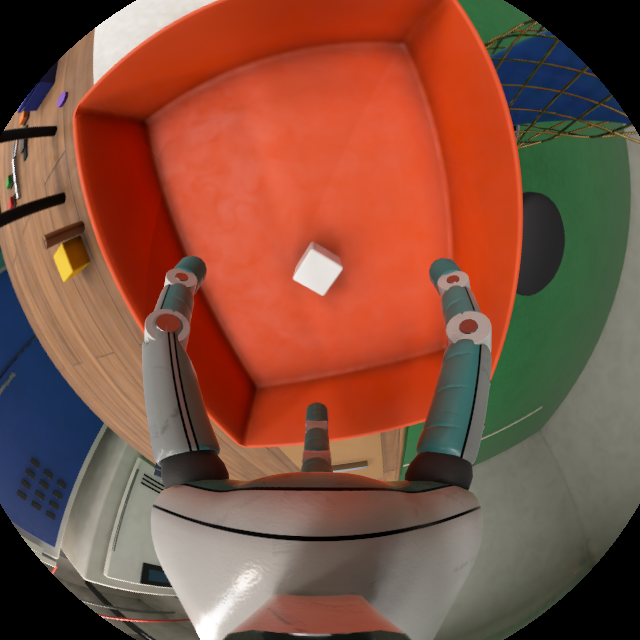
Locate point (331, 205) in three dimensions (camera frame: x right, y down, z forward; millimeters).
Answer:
(13, -128, 225)

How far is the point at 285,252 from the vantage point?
0.254m

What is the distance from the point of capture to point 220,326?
1.005 ft

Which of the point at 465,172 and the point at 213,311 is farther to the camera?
the point at 213,311

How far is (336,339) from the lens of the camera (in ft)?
1.059

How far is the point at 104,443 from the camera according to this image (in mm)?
1900

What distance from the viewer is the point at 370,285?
0.913 ft

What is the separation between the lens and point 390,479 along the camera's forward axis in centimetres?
74.4

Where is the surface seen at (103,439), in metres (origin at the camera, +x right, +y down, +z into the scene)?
(-3.489, 1.926, 1.969)

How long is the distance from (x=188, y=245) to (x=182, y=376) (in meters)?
0.253

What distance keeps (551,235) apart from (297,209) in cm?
87.5

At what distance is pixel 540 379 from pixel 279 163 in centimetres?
337.5

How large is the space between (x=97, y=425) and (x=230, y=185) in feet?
12.215

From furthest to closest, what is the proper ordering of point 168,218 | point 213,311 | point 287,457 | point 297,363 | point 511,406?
point 511,406, point 287,457, point 297,363, point 213,311, point 168,218

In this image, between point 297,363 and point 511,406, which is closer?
point 297,363

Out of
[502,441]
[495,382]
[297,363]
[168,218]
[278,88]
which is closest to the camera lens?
[278,88]

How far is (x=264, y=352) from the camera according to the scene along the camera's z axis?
334mm

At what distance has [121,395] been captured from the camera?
1.461ft

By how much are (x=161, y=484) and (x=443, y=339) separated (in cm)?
395.0

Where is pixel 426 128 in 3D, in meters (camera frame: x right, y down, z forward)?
(0.123, -0.222, 0.168)

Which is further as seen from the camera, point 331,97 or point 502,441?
point 502,441

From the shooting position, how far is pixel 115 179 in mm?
123

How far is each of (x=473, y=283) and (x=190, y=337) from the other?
34.5 cm
